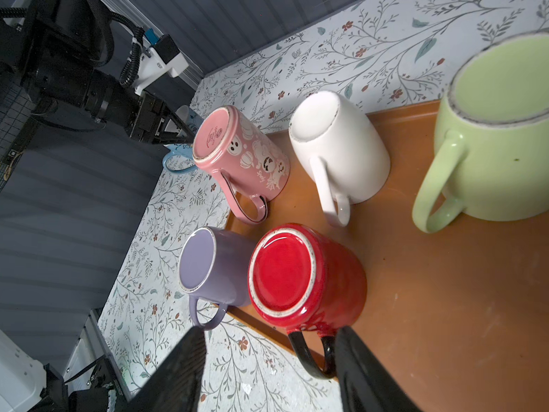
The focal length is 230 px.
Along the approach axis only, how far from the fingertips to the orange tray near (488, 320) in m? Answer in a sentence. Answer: Counting only the direction the gripper points, the orange tray near (488, 320) is ahead of the jaw tips by 0.056m.
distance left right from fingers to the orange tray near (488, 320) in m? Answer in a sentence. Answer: Taken left-right from the claw, the orange tray near (488, 320) is located 0.156m to the right.
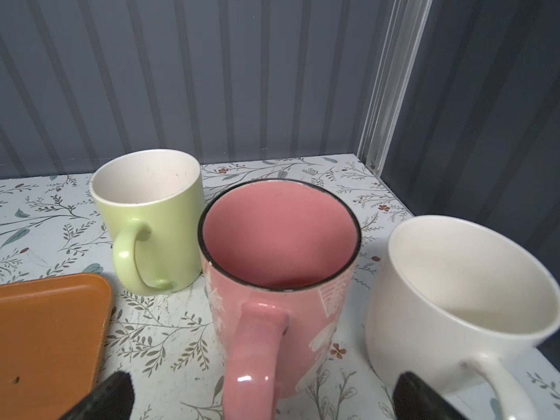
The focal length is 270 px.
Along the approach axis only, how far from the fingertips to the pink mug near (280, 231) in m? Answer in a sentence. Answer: Counting only the direction the gripper points, the pink mug near (280, 231) is ahead of the jaw tips by 0.116m.
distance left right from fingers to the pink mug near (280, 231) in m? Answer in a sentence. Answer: Taken left-right from the claw, the pink mug near (280, 231) is located 0.008m to the right.
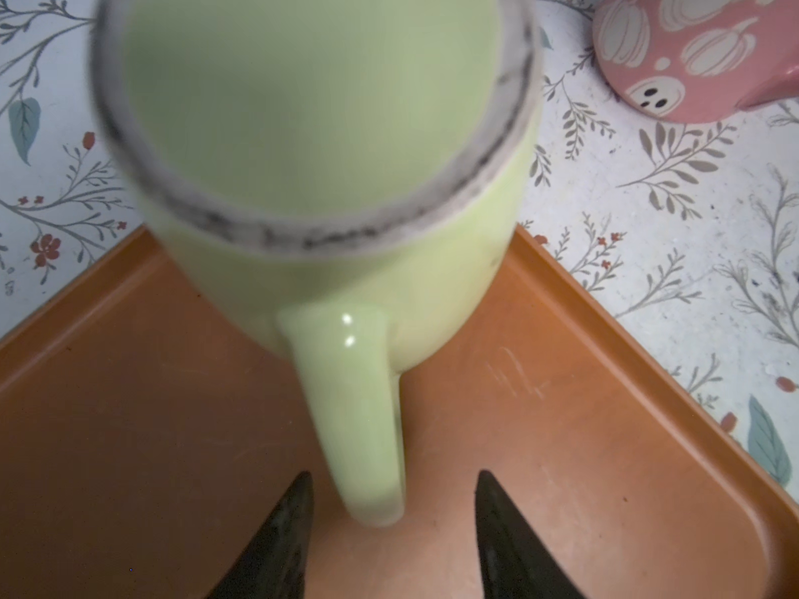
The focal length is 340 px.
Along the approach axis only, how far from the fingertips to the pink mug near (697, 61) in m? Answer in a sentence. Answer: Counting only the direction the gripper points, the pink mug near (697, 61) is ahead of the jaw tips by 0.092m.
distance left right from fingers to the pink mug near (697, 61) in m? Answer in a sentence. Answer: Taken left-right from the claw, the pink mug near (697, 61) is located 0.118m to the right.
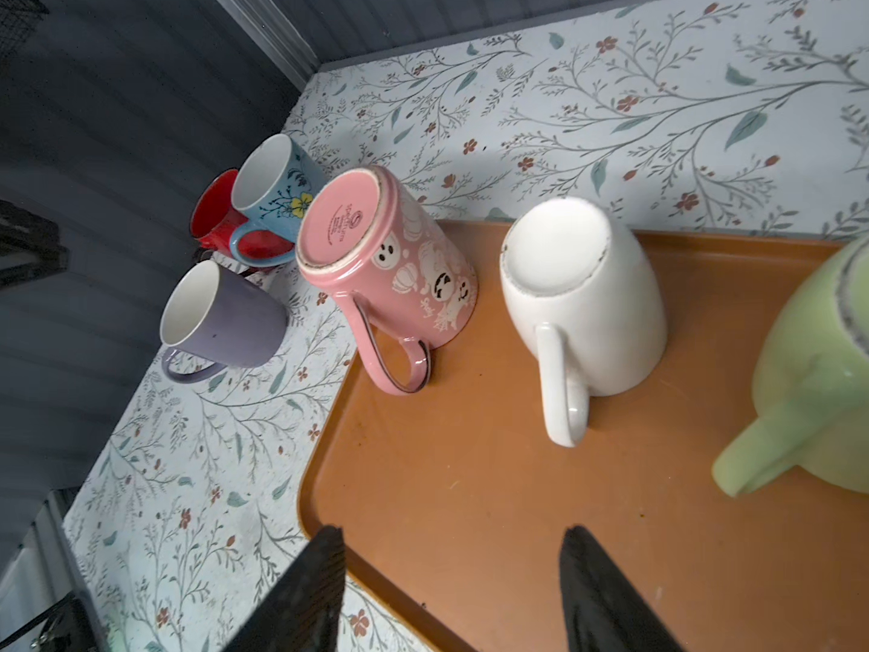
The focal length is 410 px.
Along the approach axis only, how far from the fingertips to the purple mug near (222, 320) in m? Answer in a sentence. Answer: Counting only the direction the gripper points, the purple mug near (222, 320) is ahead of the jaw tips by 0.274m.
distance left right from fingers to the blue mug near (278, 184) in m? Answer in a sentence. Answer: Taken left-right from the claw, the blue mug near (278, 184) is located 0.161m to the left.
